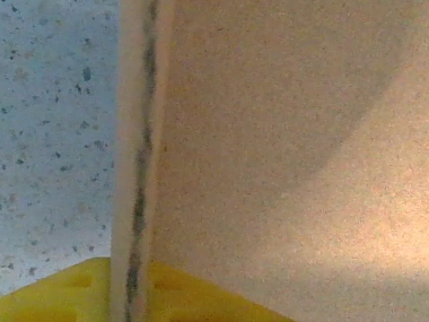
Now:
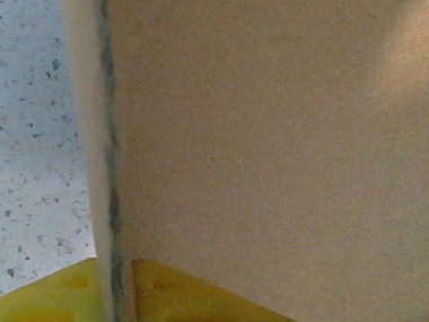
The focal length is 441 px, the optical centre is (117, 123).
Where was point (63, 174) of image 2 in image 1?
[98, 215]
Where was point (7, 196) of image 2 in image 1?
[30, 249]
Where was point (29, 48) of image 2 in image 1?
[54, 52]
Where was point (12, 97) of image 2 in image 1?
[33, 119]
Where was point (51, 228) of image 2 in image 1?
hidden
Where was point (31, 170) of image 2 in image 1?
[59, 213]
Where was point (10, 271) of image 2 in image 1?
out of view
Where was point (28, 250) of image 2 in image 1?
hidden
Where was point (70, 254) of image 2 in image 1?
hidden
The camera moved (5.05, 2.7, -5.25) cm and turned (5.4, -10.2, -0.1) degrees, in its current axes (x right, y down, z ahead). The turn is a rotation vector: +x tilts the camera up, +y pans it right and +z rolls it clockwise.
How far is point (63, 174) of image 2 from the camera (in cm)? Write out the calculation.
Match in image 1: (98, 215)
Lens distortion: small
Without the rotation = (98, 215) rotated by (-5.4, 10.2, 0.1) degrees = (177, 260)
Shift in x = 177 - 63 = 114 px
Pixels from centre = 177 - 117 = 60 px
Depth = (focal length × move right - pixels from centre × move ahead) / shift = (441 × 5.05 - 60 × (-5.25)) / 114 = (2227.05 - (-315)) / 114 = 2542.05 / 114 = 22.3 cm
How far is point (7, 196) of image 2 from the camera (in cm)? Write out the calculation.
Match in image 1: (30, 249)
Lens distortion: small
Without the rotation = (30, 249) rotated by (-5.4, 10.2, 0.1) degrees = (108, 292)
Shift in x = 108 - 7 = 101 px
Pixels from centre = 108 - 117 = -9 px
Depth = (focal length × move right - pixels from centre × move ahead) / shift = (441 × 5.05 - (-9) × (-5.25)) / 101 = (2227.05 - 47.25) / 101 = 2179.8 / 101 = 21.6 cm
